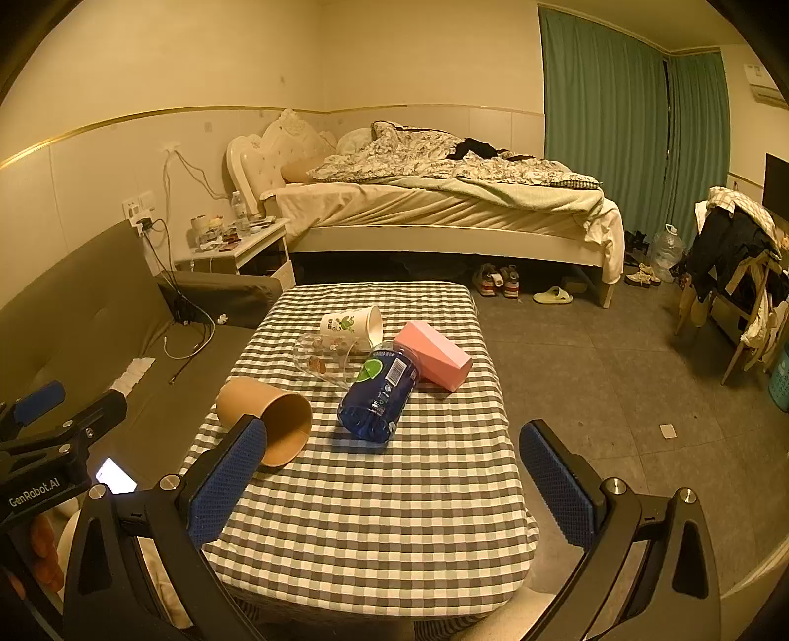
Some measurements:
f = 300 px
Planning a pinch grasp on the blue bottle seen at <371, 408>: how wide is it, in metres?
0.059 m
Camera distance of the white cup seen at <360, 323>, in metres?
0.421 m
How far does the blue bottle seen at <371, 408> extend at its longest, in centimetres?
11.6 cm
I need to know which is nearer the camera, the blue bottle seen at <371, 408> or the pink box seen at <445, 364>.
The blue bottle
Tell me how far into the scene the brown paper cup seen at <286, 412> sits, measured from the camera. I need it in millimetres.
342 mm
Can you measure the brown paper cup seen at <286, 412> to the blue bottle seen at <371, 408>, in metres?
0.118 m
